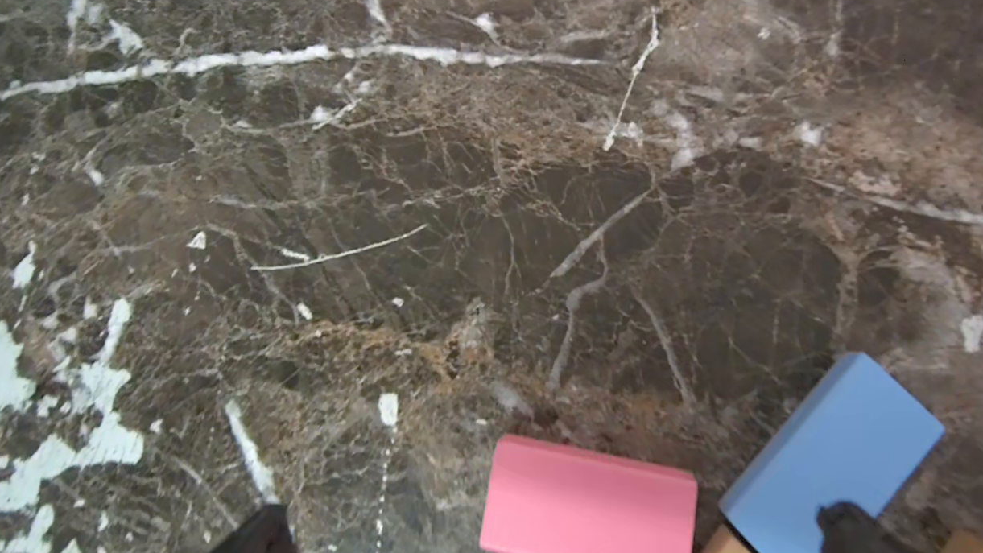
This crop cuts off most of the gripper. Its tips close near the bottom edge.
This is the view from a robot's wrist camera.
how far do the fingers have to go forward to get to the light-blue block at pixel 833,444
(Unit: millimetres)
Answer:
51 millimetres
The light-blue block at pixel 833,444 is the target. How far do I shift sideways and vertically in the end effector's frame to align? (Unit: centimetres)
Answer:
7.9 centimetres right, then 3.4 centimetres down
